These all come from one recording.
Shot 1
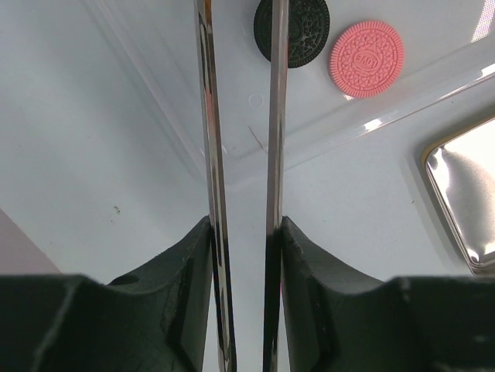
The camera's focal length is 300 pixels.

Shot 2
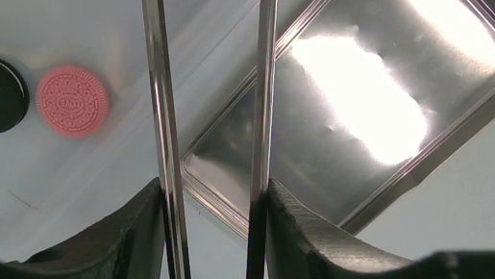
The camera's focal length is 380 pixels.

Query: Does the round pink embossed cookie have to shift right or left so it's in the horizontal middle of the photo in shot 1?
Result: left
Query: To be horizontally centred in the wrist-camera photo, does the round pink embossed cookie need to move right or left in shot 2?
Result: right
